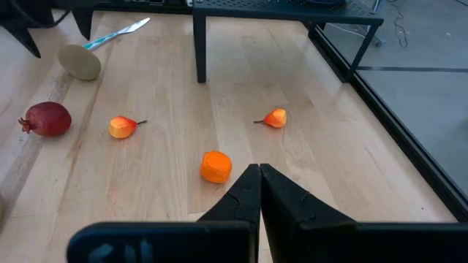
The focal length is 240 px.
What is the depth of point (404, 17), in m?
3.444
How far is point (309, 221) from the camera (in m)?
0.056
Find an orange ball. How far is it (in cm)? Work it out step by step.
Location: (216, 166)
Edges: (213, 183), (219, 151)
Span in the image = sqrt((219 - 213)**2 + (183 - 151)**2) = 33 px
Actual span ~ 4.0 cm
Distance from the camera = focal length * actual span / span in the image = 240 * 4.0 / 33 = 29.1 cm
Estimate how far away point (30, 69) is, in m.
0.415
